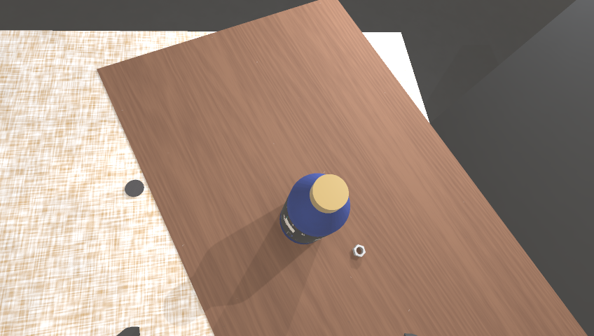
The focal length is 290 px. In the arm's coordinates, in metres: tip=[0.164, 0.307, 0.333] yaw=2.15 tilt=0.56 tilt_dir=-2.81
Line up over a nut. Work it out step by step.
Nut: pixel (355, 250)
Where the gripper would land: (258, 292)
Offset right in the image ≈ 0.113 m
Offset up in the image ≈ 0.048 m
Image right, in the arm's axes = (cos(yaw), sin(yaw)) = (cos(2.15), sin(2.15)) = (-0.547, 0.837)
Image up, in the arm's axes = (-sin(yaw), cos(yaw)) = (-0.837, -0.547)
Move = offset right × image right + offset up × image up = 0.113 × (-0.547, 0.837) + 0.048 × (-0.837, -0.547) = (-0.102, 0.068) m
Goal = tip + move = (0.164, 0.307) + (-0.102, 0.068) = (0.062, 0.375) m
Length of the move = √((-0.102)² + 0.068²) = 0.123 m
Lined up already (within 0.02 m)? 0.123 ≥ 0.02, so no
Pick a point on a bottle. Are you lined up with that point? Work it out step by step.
Bottle: pixel (315, 208)
Where the gripper would land: (258, 292)
Offset right in the image ≈ 0.041 m
Offset up in the image ≈ 0.072 m
Image right, in the arm's axes = (cos(yaw), sin(yaw)) = (cos(2.15), sin(2.15)) = (-0.547, 0.837)
Image up, in the arm's axes = (-sin(yaw), cos(yaw)) = (-0.837, -0.547)
Move = offset right × image right + offset up × image up = 0.041 × (-0.547, 0.837) + 0.072 × (-0.837, -0.547) = (-0.083, -0.005) m
Goal = tip + move = (0.164, 0.307) + (-0.083, -0.005) = (0.081, 0.302) m
Length of the move = √((-0.083)² + (-0.005)²) = 0.083 m
Lined up (within 0.02 m)? 0.083 ≥ 0.02, so no
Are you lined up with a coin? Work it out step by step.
Coin: pixel (134, 187)
Where the gripper would land: (258, 292)
Offset right in the image ≈ -0.152 m
Offset up in the image ≈ 0.111 m
Image right, in the arm's axes = (cos(yaw), sin(yaw)) = (cos(2.15), sin(2.15)) = (-0.547, 0.837)
Image up, in the arm's axes = (-sin(yaw), cos(yaw)) = (-0.837, -0.547)
Move = offset right × image right + offset up × image up = -0.152 × (-0.547, 0.837) + 0.111 × (-0.837, -0.547) = (-0.010, -0.188) m
Goal = tip + move = (0.164, 0.307) + (-0.010, -0.188) = (0.154, 0.119) m
Length of the move = √((-0.010)² + (-0.188)²) = 0.188 m
Lined up (within 0.02 m)? 0.188 ≥ 0.02, so no
